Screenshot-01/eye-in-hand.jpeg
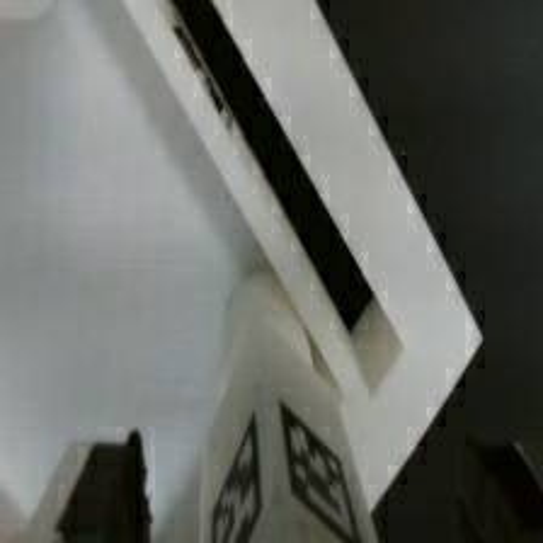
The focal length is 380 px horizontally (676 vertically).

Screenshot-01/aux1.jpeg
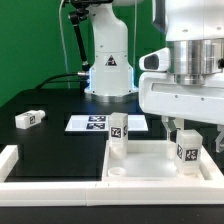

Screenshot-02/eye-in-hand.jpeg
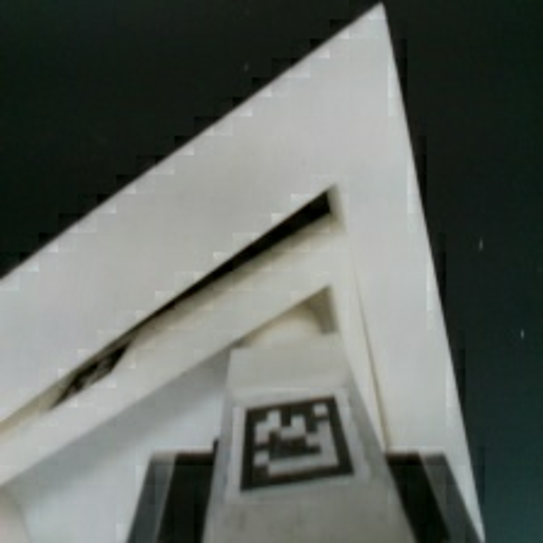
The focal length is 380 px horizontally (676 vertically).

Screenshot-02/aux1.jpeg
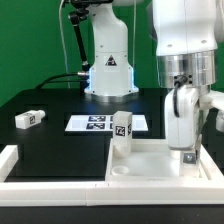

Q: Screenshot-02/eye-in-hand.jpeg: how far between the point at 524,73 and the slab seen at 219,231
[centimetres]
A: My estimate is 10.7 centimeters.
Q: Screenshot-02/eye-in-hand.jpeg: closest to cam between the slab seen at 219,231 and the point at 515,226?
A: The slab seen at 219,231, I think.
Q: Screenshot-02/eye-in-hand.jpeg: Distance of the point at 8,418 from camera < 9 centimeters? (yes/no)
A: No
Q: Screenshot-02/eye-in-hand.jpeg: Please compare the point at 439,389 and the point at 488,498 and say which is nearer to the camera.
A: The point at 439,389 is nearer.
